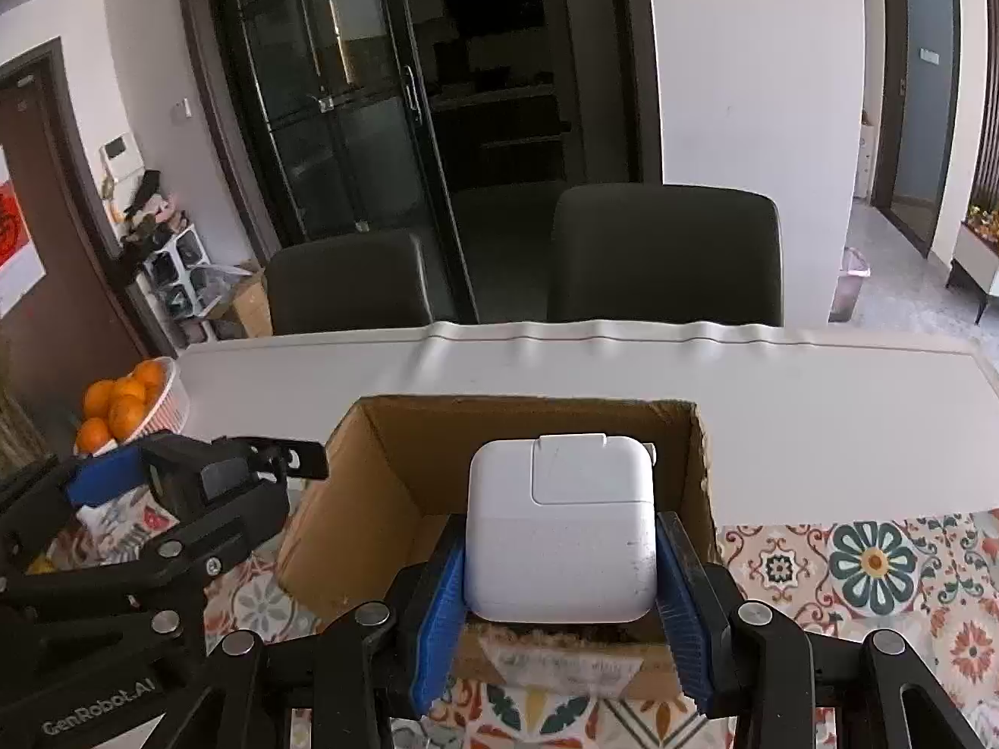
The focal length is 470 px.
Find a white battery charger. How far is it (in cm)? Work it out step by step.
Location: (561, 514)
Edges: (466, 528), (654, 528)
Apparent size = 654 - 466 = 188 px
Actual size ≈ 4.2 cm
Distance = focal length · actual size / apparent size = 470 · 4.2 / 188 = 10.5 cm
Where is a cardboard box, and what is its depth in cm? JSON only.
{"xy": [401, 456], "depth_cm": 34.6}
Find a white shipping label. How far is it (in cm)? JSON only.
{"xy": [565, 671], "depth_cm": 21.1}
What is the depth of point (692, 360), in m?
0.54
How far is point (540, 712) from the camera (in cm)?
28.2
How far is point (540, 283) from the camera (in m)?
2.11
